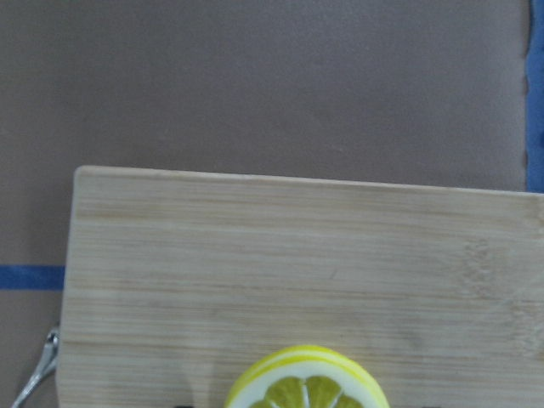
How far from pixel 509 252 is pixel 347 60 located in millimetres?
103

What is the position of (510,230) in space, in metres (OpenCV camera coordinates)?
(0.093, 0.011, 0.154)

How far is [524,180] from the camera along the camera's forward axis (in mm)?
172

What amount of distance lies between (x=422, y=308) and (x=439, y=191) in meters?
0.046

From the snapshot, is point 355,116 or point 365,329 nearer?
point 365,329

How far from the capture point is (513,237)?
0.154 m

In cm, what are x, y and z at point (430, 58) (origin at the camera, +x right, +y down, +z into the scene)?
(7.0, -6.4, 17.4)

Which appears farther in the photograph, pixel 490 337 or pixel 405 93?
pixel 405 93

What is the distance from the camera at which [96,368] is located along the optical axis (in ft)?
0.473

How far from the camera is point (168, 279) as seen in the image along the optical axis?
0.482ft

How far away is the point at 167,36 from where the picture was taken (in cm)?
17.0

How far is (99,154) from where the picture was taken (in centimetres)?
16.6

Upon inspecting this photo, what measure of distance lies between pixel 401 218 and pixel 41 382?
0.158 m

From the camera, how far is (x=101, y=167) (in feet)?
0.494

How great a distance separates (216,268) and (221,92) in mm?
76

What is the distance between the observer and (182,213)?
149 mm

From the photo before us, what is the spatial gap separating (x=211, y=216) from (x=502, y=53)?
0.148 m

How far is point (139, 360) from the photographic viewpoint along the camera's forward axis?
145mm

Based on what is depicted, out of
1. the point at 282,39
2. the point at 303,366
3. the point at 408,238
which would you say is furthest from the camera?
the point at 282,39

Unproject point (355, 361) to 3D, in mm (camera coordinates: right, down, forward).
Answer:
(31, 60, 148)

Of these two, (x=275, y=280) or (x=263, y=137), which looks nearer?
(x=275, y=280)

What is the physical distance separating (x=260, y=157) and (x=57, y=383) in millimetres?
116

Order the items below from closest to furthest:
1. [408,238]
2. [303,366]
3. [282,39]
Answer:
1. [303,366]
2. [408,238]
3. [282,39]
